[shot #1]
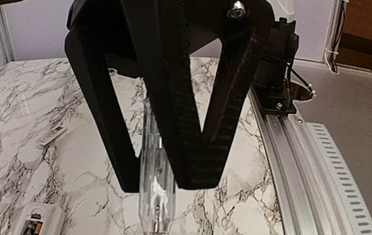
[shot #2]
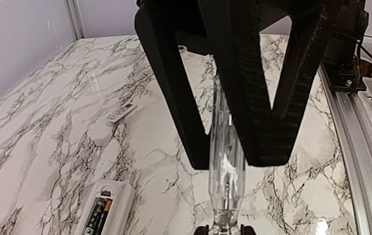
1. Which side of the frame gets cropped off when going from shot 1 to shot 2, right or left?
right
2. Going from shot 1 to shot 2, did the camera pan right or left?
left
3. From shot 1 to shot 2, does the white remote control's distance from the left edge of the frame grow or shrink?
grow
